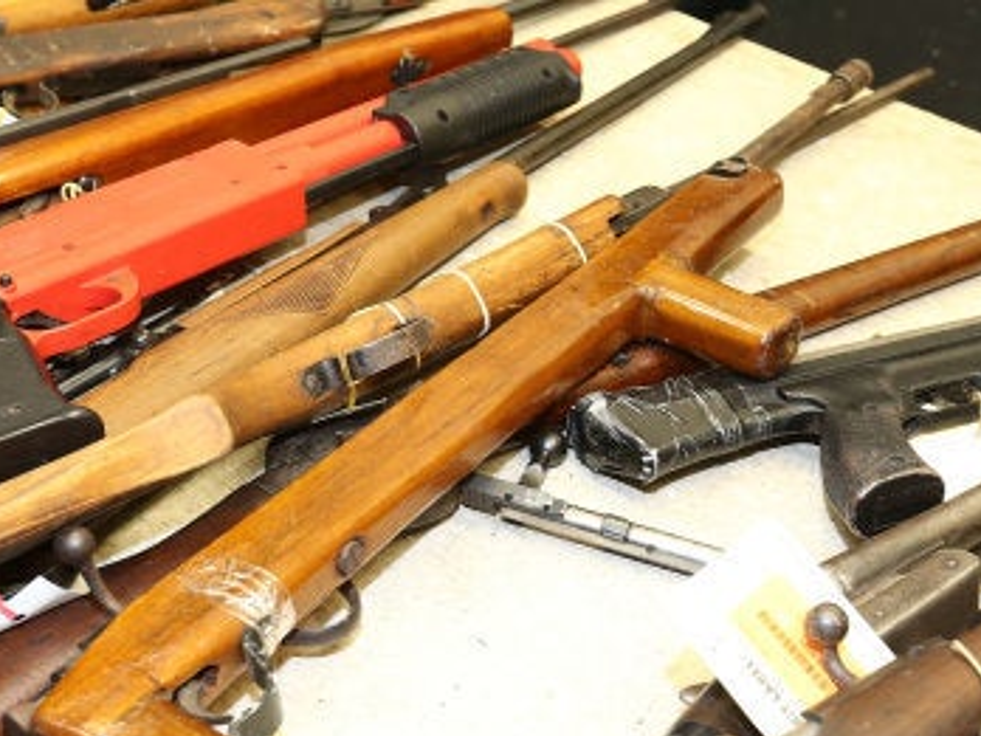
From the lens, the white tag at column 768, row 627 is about 1.2 metres away.
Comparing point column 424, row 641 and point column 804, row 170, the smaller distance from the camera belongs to point column 424, row 641.
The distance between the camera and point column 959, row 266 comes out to 1.6 metres.
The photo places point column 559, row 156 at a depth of 1.8 metres.
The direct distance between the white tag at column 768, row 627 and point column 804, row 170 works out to 0.7 metres.
